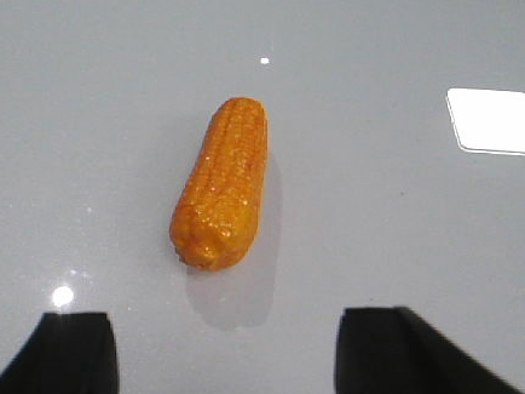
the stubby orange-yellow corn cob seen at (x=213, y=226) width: 0.041m.
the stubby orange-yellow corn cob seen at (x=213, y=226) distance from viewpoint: 0.310m.
